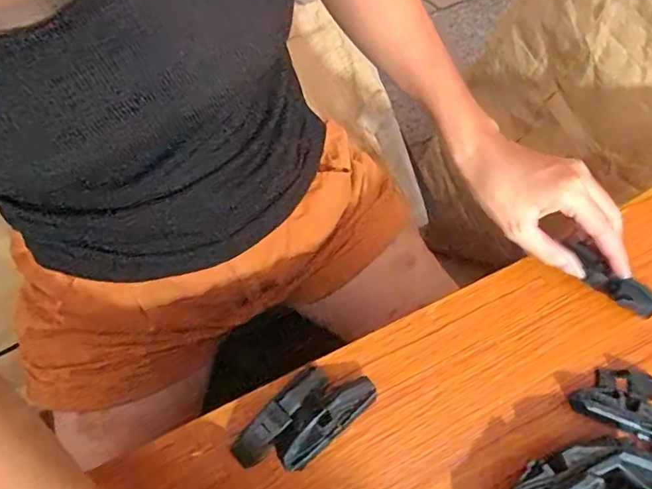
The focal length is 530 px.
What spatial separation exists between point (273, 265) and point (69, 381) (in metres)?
0.22

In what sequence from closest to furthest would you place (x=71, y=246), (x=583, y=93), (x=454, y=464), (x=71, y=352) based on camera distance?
(x=454, y=464)
(x=71, y=246)
(x=71, y=352)
(x=583, y=93)

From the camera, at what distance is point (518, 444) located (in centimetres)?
34.4

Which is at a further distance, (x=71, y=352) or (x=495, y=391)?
(x=71, y=352)

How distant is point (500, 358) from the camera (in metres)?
0.36

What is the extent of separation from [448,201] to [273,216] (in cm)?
50.5

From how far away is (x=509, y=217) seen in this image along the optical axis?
0.35 meters

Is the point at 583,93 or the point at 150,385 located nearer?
the point at 150,385

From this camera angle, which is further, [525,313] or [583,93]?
[583,93]

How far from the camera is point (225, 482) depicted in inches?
13.31

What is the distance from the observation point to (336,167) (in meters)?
0.54

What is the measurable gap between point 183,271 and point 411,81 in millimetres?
256

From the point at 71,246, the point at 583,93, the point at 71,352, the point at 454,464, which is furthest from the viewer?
the point at 583,93

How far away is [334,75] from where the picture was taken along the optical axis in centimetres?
76.6

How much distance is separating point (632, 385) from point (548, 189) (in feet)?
0.48

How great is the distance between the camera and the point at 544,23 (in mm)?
706

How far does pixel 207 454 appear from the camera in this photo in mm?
345

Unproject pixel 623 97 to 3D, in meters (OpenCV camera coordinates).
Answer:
(0.371, -0.182, 0.628)

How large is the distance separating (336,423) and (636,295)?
221 mm

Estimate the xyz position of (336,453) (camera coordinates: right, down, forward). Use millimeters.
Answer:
(8, 137, 350)

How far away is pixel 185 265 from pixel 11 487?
231 mm

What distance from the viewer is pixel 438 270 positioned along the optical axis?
1.930 feet

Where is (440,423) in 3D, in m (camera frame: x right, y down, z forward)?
(0.077, 0.119, 0.351)
